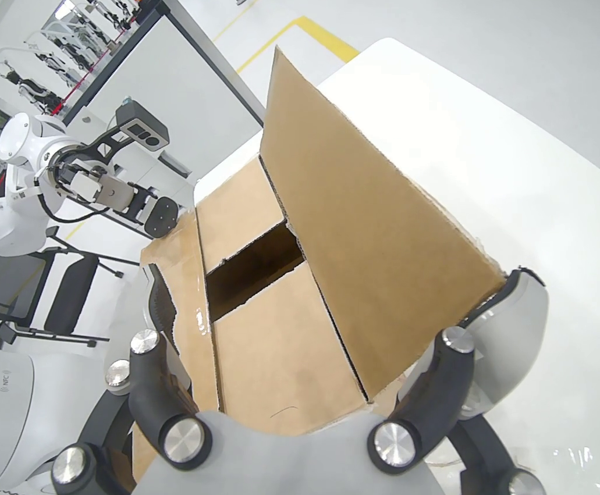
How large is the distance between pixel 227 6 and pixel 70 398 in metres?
4.22

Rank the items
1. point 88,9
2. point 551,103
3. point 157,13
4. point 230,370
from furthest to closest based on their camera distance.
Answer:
point 88,9
point 551,103
point 157,13
point 230,370

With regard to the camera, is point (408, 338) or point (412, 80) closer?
point (408, 338)

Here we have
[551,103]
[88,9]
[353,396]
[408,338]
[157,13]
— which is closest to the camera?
[408,338]

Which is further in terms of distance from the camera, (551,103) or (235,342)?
(551,103)

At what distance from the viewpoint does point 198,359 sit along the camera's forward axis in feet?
0.84

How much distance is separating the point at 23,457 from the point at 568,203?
793 millimetres

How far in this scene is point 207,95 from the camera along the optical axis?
0.87 meters

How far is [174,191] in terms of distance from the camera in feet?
3.58

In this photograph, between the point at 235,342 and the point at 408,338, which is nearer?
the point at 408,338

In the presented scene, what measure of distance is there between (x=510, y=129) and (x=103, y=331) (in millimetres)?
2254

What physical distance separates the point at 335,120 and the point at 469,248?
0.11 metres

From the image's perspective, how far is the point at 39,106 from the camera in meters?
3.93

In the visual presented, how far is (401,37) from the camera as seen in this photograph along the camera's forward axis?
1.45 metres

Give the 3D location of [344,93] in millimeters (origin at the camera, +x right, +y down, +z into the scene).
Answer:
(93, -319, 569)

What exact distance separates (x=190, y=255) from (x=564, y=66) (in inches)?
56.96

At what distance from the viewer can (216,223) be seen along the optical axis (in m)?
0.34

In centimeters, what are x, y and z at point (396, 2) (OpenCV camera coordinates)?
(59.8, -149.9, 158.0)

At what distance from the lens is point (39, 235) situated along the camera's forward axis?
0.54m

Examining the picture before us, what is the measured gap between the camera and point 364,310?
0.553 ft

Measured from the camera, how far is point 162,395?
0.07 m

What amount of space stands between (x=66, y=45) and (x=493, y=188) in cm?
578.1

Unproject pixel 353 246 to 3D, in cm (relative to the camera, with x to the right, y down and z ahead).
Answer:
(3.2, 0.2, 17.3)
